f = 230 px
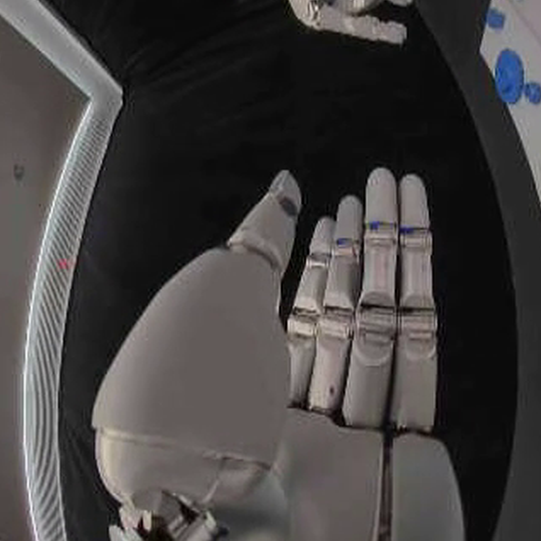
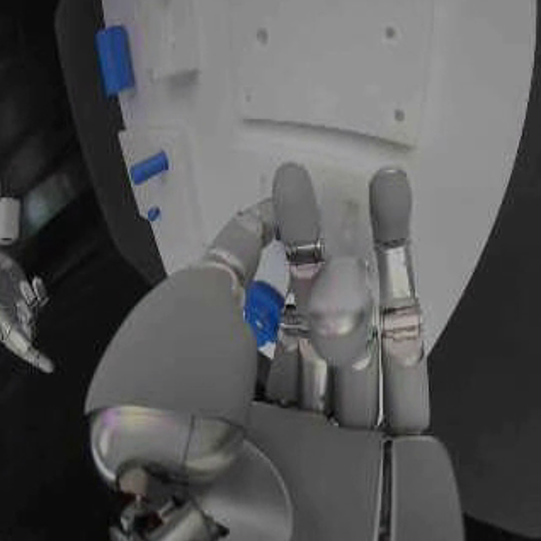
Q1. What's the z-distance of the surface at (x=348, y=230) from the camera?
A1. The range from the camera to the surface at (x=348, y=230) is 0.136 m.

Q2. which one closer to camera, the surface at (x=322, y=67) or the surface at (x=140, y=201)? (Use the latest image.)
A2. Of the surface at (x=322, y=67) and the surface at (x=140, y=201), the one in front from the camera's view is the surface at (x=322, y=67).

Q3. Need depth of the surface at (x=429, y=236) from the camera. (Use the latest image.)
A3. Measured from the camera, the surface at (x=429, y=236) is 0.114 m away.

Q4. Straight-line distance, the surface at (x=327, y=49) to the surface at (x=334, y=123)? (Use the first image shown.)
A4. In the real scene, the surface at (x=327, y=49) and the surface at (x=334, y=123) are separated by 0.378 m, point to point.

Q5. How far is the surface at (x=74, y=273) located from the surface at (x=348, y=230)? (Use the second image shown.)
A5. The vector from the surface at (x=74, y=273) to the surface at (x=348, y=230) has a length of 1.535 m.

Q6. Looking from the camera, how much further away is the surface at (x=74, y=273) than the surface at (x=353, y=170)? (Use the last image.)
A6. The surface at (x=74, y=273) sits deeper in the scene than the surface at (x=353, y=170), by 0.948 m.

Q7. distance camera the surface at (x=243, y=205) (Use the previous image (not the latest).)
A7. The surface at (x=243, y=205) has a depth from the camera of 0.753 m.

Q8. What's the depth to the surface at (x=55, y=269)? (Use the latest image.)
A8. The surface at (x=55, y=269) appears at a camera distance of 0.982 m.

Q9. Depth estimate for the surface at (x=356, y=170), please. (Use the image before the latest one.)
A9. The camera sees the surface at (x=356, y=170) at a depth of 0.662 m.

